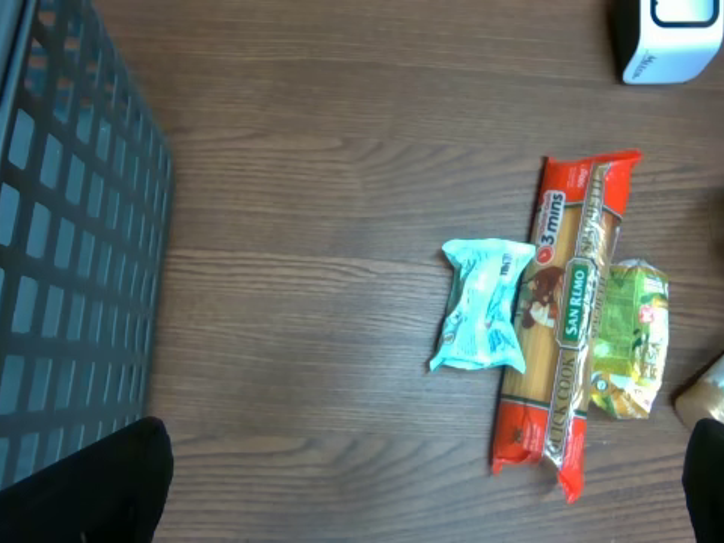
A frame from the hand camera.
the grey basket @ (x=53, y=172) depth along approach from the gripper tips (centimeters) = 18.0
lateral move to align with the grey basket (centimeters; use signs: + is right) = -19.3
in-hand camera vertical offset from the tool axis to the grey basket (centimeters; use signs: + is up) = 0.8
